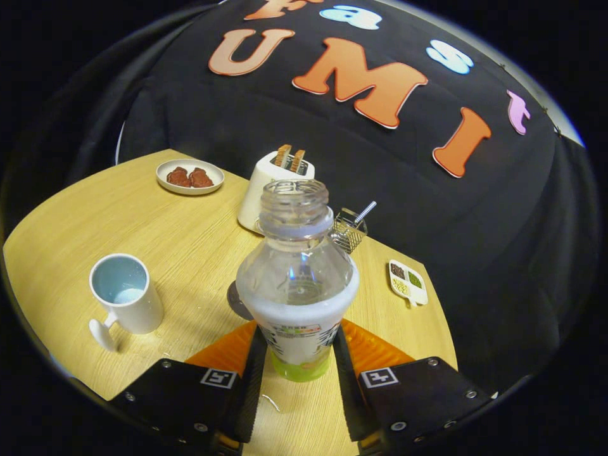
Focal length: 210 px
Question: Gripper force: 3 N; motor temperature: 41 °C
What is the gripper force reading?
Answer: 3 N

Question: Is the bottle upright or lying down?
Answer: Upright

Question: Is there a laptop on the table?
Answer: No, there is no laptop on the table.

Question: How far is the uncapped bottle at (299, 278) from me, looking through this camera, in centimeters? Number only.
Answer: 8.4

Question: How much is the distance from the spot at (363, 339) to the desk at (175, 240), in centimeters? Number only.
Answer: 36.2

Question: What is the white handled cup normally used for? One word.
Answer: Drinking

